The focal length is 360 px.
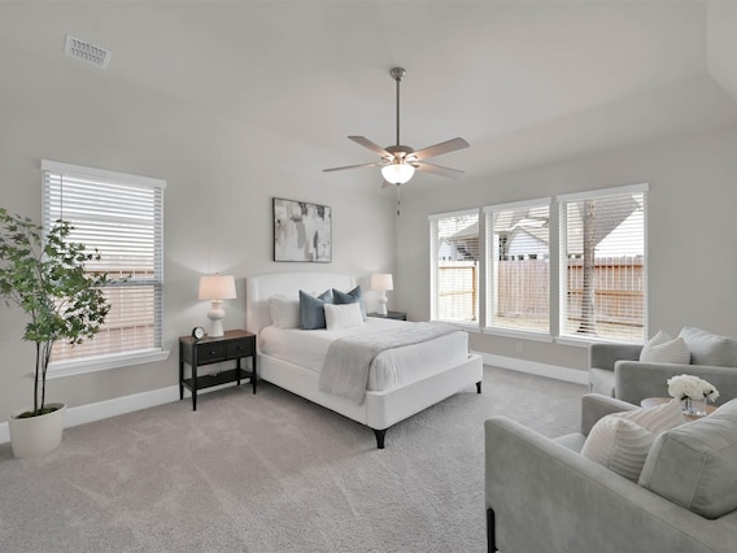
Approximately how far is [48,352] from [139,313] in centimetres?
88

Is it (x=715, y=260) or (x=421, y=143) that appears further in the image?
(x=421, y=143)

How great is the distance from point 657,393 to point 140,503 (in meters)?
3.44

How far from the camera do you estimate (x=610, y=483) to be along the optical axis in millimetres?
1117

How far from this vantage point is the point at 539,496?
52.8 inches

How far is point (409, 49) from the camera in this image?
114 inches

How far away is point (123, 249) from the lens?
3.63 meters

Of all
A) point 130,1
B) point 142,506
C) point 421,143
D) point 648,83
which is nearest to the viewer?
point 142,506

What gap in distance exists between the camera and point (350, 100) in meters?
3.73

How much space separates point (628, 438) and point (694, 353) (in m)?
2.17

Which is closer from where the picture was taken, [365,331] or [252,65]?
[252,65]

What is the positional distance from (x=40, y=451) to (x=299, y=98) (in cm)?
369

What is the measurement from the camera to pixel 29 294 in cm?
266

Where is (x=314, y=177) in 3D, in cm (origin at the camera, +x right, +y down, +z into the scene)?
(-76, -141, 520)

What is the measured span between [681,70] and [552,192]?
177cm

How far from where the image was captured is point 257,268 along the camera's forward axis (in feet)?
15.4

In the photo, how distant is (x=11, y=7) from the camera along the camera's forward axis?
261 centimetres

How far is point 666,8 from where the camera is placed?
7.70ft

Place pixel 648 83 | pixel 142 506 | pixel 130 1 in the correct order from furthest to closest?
1. pixel 648 83
2. pixel 130 1
3. pixel 142 506

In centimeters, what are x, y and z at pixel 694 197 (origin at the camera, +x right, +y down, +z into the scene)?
(329, -79, 356)

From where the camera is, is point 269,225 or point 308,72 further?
point 269,225

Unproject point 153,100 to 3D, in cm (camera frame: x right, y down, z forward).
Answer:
(-211, -173, 367)

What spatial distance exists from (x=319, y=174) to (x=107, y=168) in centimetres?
251
